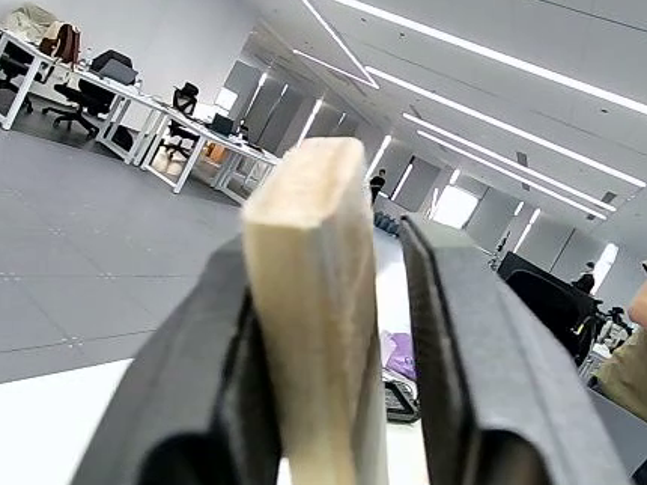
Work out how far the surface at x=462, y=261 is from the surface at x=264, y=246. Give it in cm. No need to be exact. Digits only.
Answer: 3
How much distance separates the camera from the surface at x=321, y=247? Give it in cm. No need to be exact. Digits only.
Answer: 6
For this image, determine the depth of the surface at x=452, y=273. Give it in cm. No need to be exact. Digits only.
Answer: 7
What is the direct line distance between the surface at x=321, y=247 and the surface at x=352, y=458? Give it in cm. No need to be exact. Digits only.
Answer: 4
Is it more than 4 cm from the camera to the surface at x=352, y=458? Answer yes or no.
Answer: yes
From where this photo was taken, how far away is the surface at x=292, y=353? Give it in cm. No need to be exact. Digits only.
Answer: 7
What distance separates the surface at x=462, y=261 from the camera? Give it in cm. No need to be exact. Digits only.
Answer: 7
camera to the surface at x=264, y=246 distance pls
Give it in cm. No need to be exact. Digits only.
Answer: 6
